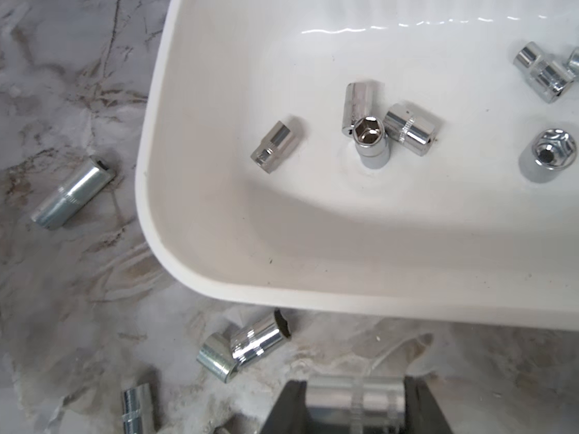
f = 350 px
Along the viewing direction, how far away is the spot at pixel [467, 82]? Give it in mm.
Roughly 173 mm

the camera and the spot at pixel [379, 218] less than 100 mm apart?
No

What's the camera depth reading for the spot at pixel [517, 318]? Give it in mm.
Roughly 96 mm

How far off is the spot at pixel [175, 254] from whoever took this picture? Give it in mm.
Roughly 141 mm

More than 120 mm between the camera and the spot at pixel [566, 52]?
Yes

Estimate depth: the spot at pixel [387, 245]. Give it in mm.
Roughly 173 mm

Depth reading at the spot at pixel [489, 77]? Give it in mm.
Roughly 170 mm

